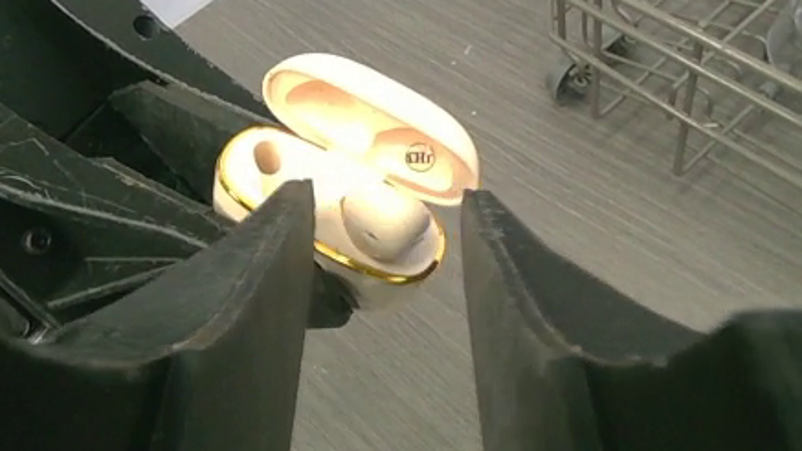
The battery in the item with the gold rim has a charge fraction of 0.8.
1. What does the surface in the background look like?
It is a grey-brown surface with a streaky, wood-like grain.
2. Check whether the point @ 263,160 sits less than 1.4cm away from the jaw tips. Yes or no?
no
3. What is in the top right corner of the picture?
It is a wire rack with a small wheel.
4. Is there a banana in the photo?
No, there is no banana in the photo.
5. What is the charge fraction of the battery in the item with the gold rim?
0.8
